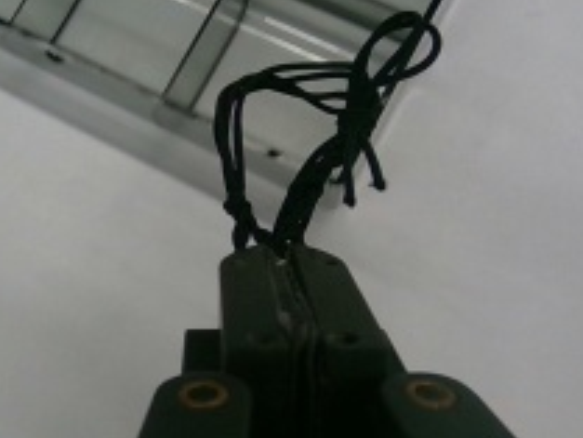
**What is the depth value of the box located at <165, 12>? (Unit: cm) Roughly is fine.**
Somewhere near 22 cm.

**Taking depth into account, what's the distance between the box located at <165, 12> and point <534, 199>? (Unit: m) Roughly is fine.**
Estimated: 0.14 m.

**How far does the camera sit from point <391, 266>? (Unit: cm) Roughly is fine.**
Roughly 20 cm from the viewpoint.

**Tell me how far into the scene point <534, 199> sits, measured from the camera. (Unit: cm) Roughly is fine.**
I'd estimate 20 cm.

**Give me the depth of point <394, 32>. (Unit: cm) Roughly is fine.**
Point <394, 32> sits about 21 cm away.

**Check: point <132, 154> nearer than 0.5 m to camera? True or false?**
true

